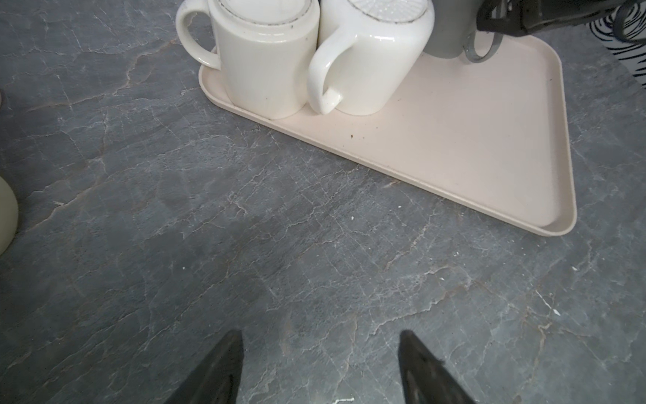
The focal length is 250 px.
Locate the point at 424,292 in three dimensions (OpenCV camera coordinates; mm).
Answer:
(83, 69, 206)

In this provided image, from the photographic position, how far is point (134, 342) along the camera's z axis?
16.6cm

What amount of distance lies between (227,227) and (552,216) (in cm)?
30.6

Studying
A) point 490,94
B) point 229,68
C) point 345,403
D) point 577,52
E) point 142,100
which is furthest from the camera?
point 577,52

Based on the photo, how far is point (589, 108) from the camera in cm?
32.1

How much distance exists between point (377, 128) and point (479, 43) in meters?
0.21

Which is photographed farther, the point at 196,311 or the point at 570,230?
the point at 570,230

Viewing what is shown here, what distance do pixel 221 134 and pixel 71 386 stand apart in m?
0.19

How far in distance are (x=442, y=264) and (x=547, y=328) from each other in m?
0.10

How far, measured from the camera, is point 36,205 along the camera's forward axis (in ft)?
0.61

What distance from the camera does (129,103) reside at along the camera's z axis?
0.747 ft

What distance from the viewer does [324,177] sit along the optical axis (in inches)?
9.06

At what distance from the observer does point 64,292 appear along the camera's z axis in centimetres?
17.0

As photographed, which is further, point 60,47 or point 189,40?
point 60,47

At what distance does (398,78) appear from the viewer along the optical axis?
0.22 m

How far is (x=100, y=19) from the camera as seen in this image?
0.26 m

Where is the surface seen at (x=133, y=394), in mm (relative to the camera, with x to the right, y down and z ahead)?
(-119, 112, 157)

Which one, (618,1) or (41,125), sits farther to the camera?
(41,125)

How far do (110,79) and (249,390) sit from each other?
280 millimetres

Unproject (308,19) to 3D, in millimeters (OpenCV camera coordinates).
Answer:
(-11, -125, 182)

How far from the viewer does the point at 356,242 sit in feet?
0.70

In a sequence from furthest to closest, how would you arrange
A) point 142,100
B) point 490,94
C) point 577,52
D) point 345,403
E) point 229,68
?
point 577,52
point 490,94
point 142,100
point 229,68
point 345,403

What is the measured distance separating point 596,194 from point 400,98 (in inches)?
9.08
